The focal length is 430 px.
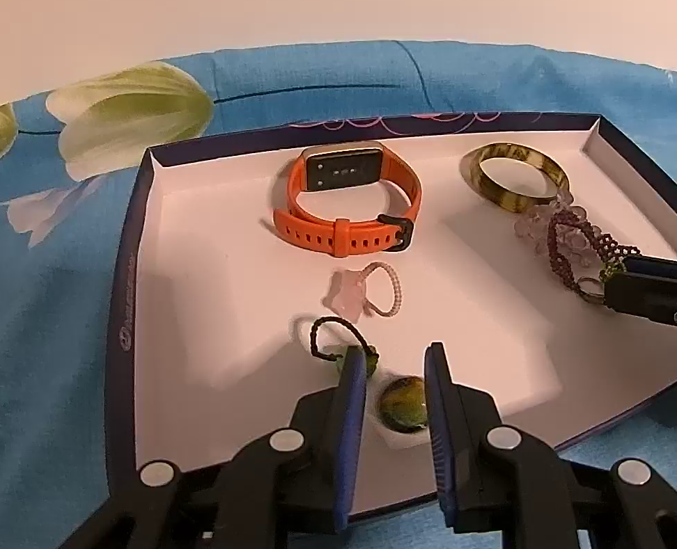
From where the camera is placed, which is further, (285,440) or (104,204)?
(104,204)

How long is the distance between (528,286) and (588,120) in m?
0.157

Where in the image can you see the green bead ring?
(403, 404)

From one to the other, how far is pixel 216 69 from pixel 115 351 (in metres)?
0.204

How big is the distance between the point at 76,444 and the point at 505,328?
0.179 m

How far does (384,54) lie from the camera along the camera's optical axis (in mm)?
273

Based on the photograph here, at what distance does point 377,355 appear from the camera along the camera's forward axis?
0.159 meters

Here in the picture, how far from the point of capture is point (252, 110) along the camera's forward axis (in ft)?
0.900

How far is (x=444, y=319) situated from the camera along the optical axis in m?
0.173

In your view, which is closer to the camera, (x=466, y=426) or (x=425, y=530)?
(x=466, y=426)

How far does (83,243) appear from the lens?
0.638ft

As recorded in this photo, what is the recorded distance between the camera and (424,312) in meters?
0.175

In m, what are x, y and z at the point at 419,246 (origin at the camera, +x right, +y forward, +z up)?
(0.038, 0.200, 0.013)

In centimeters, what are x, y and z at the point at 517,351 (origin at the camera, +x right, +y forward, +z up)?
(7.2, 16.2, -3.2)

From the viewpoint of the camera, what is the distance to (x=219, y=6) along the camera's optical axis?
0.782 feet

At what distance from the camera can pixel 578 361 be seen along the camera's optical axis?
0.517ft

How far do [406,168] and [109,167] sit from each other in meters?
0.209

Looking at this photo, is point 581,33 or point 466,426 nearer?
point 466,426
